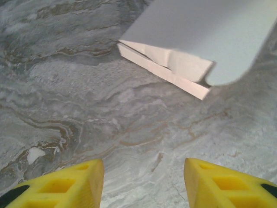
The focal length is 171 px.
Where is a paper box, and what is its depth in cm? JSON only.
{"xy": [203, 39], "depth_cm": 16.9}
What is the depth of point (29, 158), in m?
0.20
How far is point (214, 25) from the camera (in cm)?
17.2
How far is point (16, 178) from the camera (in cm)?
19.6
